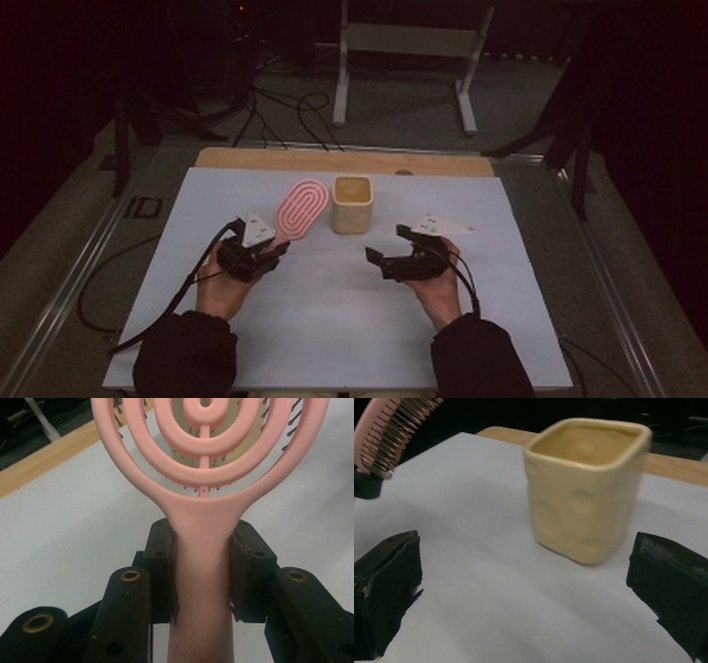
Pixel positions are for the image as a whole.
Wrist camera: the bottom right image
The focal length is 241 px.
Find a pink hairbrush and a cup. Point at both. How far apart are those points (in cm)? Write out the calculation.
Pink hairbrush: pixel (384, 436), depth: about 17.8 cm
Cup: pixel (583, 490), depth: about 17.5 cm
Offset in the image plane: about 15.2 cm
Depth offset = 17.8 - 17.5 = 0.3 cm
Distance = sqrt(offset in the image plane^2 + depth offset^2) = sqrt(15.2^2 + 0.3^2) = 15.2 cm
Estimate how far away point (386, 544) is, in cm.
7.9
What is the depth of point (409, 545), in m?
0.081
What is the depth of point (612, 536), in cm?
21.3
